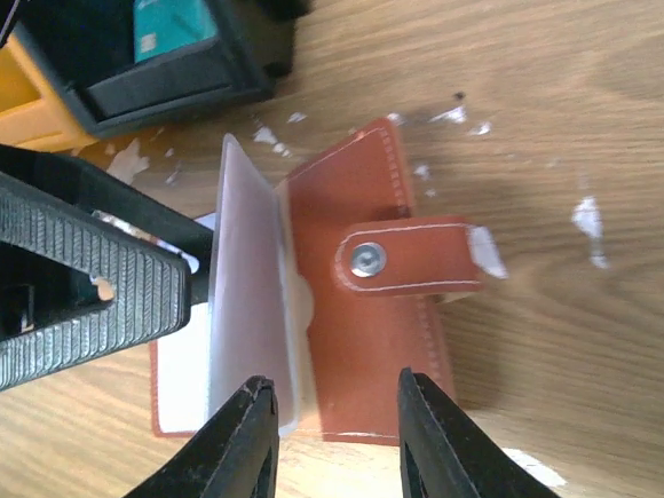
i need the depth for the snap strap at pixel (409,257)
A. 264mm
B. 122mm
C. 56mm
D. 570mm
B.

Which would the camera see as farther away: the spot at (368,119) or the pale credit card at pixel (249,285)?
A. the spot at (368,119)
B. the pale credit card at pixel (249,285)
A.

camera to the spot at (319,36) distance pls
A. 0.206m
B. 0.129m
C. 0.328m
A.

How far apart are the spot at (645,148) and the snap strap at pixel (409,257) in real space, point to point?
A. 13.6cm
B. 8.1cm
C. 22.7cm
B.

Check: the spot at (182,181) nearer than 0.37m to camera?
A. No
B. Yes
B.

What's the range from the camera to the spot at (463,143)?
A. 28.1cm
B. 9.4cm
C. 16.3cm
C.

